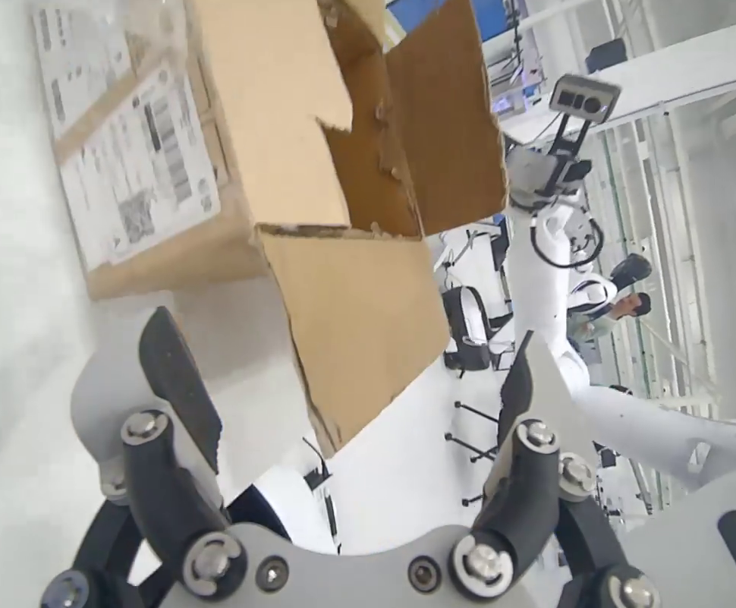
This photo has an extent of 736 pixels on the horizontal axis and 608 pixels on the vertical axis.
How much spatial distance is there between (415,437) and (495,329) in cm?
139.0

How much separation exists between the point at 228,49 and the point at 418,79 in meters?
0.303

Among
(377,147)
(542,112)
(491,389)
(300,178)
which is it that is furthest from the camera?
(542,112)

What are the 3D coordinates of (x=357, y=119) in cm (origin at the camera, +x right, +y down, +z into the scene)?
(-1.3, -22.9, 45.6)

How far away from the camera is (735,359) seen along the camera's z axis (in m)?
6.739

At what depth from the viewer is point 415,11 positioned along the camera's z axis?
10.768 feet

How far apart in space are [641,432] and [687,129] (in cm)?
927.4

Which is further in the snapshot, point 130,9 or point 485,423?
point 485,423

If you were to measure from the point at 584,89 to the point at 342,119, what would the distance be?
0.308 m

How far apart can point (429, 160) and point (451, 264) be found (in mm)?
3226

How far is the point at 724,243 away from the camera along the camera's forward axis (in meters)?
6.826

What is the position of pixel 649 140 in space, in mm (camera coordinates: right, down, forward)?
(5623, -3266, 7289)

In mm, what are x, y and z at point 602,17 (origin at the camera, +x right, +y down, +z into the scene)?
(4328, -5323, 6647)

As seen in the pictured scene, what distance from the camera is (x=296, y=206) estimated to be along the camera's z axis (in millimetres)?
209

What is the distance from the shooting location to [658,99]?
5330mm

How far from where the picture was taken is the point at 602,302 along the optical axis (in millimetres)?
2556

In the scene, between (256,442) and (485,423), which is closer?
(256,442)

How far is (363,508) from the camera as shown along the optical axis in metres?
1.714

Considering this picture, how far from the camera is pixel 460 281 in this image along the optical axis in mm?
3655

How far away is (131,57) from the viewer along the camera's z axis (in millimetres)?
190

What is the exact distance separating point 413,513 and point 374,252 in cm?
224.1

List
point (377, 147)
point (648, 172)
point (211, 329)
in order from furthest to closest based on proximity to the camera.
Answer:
point (648, 172) > point (377, 147) > point (211, 329)

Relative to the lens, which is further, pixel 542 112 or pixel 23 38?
pixel 542 112
